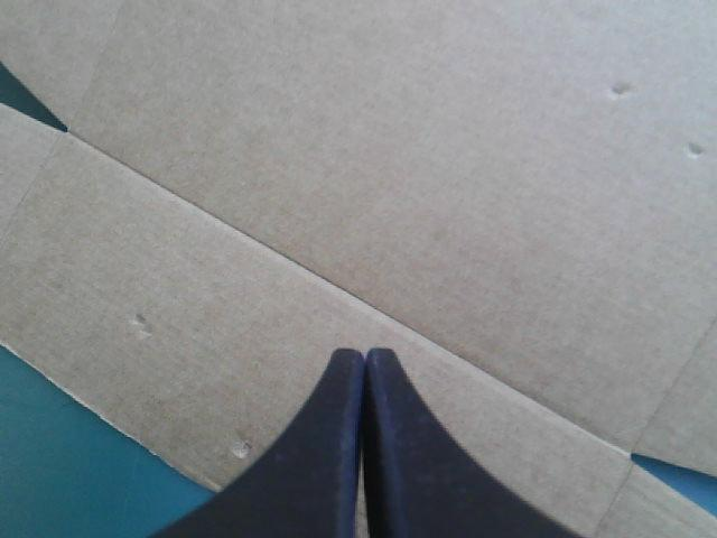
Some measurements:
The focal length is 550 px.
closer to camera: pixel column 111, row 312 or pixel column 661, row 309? Pixel column 661, row 309.
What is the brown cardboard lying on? a blue-green surface
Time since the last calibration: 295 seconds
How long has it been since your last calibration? It has been 295 seconds since my last calibration.
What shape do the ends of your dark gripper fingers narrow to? narrow, tapered tips
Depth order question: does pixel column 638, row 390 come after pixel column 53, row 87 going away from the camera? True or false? False.
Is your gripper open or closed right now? closed
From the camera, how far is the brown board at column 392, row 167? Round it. 23cm.
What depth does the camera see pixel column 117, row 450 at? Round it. 25cm.
